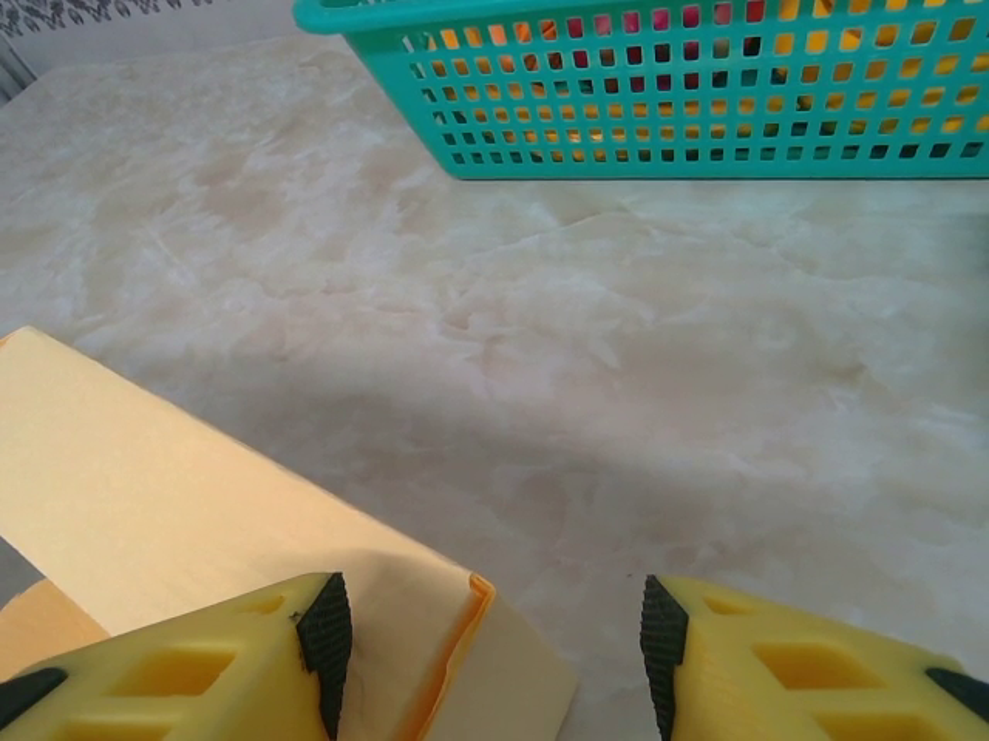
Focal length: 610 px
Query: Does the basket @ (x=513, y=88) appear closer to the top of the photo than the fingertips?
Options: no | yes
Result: yes
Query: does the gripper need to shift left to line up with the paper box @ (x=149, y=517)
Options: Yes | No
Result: Yes
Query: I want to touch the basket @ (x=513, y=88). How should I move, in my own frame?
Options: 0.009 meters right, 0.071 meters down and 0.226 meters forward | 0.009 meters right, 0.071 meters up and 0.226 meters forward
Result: 0.009 meters right, 0.071 meters up and 0.226 meters forward
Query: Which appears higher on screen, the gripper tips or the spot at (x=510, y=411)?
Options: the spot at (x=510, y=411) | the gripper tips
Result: the spot at (x=510, y=411)
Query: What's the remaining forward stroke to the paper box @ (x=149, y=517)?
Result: 0.023 meters.
